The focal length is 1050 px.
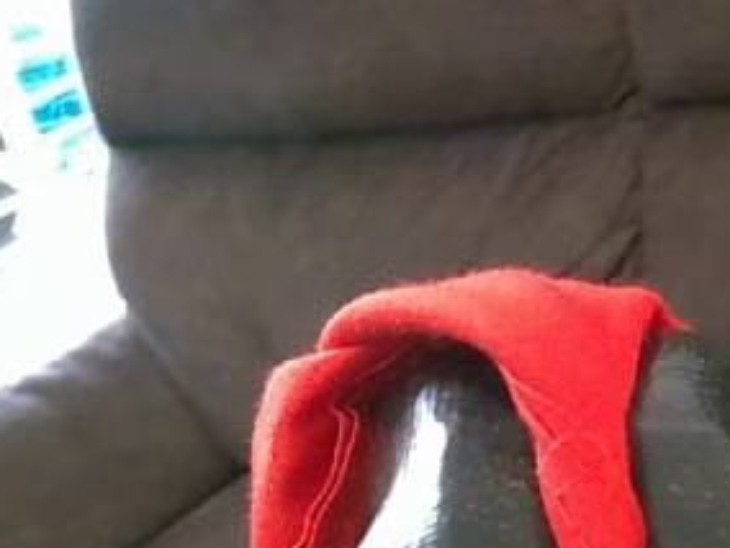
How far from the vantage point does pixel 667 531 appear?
0.059m

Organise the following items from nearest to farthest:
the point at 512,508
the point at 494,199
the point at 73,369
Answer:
1. the point at 512,508
2. the point at 494,199
3. the point at 73,369

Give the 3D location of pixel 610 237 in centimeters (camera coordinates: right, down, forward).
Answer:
(18.0, -2.6, 75.2)

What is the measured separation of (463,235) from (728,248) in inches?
9.01

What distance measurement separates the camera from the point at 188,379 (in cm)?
107.7

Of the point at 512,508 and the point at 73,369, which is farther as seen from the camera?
the point at 73,369

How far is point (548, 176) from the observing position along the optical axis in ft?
2.571

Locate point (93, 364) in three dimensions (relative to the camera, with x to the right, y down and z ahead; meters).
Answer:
(-0.279, 0.095, 1.119)

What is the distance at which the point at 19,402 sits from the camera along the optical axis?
1072 mm

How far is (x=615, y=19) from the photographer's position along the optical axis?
27.85 inches

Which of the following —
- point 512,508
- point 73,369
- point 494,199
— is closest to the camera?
point 512,508

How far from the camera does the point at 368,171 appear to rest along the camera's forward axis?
890mm

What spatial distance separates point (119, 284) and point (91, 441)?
199 millimetres

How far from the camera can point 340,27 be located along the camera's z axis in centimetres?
84.9

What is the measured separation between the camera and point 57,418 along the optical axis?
1.046m

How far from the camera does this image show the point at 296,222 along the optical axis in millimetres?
941

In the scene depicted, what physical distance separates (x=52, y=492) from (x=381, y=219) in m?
0.401

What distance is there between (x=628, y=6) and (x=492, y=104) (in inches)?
5.65

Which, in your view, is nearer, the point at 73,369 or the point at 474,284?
the point at 474,284

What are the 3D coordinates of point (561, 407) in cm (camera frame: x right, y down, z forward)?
(1.3, 0.9, 6.5)
